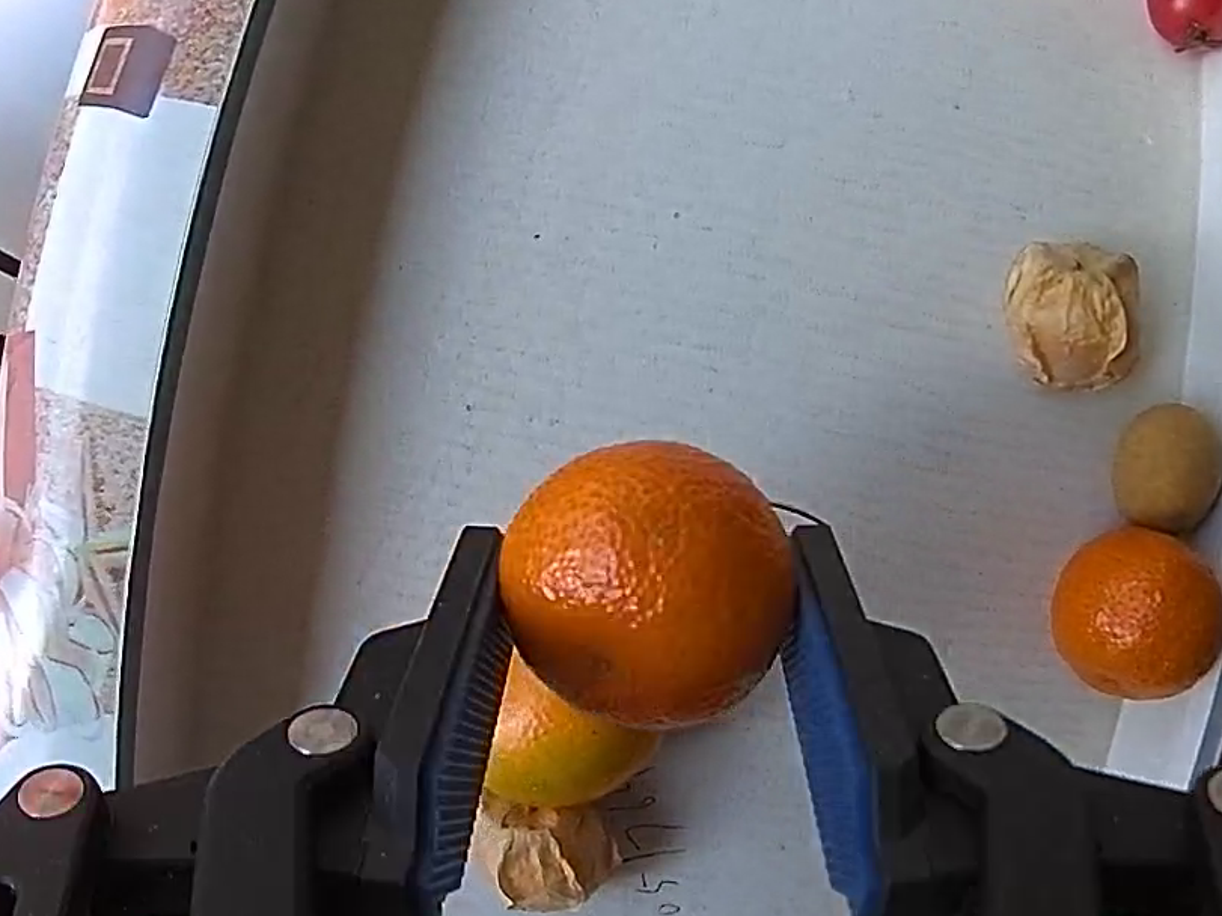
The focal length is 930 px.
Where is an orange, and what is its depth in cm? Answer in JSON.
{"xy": [644, 570], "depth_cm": 9.8}
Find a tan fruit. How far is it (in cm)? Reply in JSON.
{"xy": [1171, 454], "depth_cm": 16.4}
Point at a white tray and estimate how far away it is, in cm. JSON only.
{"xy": [684, 39], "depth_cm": 18.5}
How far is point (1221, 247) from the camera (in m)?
0.182
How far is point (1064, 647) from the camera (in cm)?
16.1
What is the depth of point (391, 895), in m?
0.063
